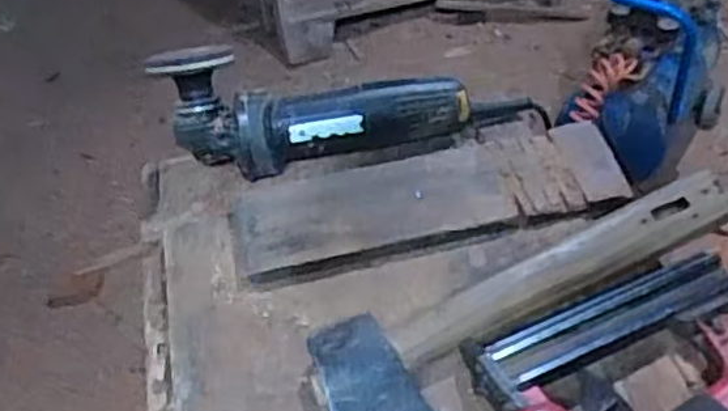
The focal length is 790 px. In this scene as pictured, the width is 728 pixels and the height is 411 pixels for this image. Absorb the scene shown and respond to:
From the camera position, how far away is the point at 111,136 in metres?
2.216

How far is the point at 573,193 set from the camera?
2.097 ft

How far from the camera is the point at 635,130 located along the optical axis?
1706 millimetres

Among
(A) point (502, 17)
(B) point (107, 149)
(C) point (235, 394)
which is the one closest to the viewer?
(C) point (235, 394)

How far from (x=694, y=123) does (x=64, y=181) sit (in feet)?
5.310

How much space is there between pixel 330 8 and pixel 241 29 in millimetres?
635

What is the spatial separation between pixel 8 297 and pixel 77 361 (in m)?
0.290

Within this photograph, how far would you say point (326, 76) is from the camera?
2.362 meters

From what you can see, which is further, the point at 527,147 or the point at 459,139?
the point at 459,139

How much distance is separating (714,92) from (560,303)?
1.646 metres

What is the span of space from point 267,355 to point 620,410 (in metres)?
0.246

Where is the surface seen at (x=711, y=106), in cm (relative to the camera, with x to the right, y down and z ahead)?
(86.5, -24.5, 196.0)

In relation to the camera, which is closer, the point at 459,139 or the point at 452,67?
the point at 459,139

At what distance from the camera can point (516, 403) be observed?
1.598ft

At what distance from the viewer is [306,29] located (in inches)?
91.82

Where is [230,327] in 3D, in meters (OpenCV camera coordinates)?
(-0.100, 0.092, 0.597)

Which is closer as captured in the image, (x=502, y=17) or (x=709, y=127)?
(x=709, y=127)

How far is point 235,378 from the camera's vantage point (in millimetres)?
567

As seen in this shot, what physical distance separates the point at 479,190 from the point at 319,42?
175.3cm

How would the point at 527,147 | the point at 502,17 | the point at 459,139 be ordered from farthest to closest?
the point at 502,17 → the point at 459,139 → the point at 527,147

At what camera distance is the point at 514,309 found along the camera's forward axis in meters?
0.556

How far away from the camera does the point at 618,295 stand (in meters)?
0.558

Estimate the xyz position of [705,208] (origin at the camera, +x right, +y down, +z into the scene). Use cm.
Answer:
(25.8, 0.2, 59.6)
